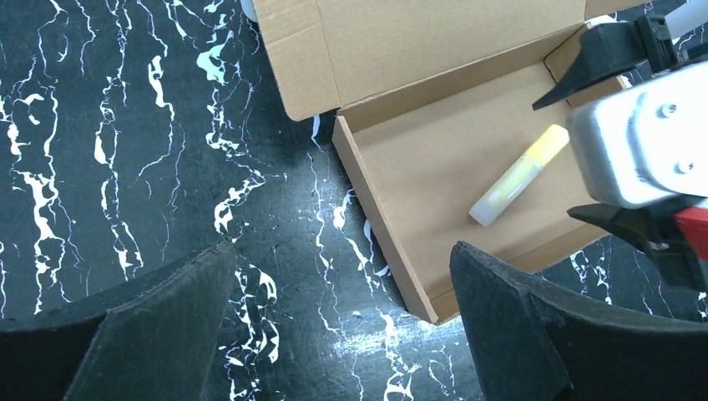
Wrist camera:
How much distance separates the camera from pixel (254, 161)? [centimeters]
34.0 centimeters
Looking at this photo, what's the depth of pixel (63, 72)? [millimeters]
332 millimeters
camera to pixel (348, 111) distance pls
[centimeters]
29.8 centimeters
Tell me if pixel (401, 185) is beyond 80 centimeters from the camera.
No
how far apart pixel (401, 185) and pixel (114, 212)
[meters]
0.263 meters
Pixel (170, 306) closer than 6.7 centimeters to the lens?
No
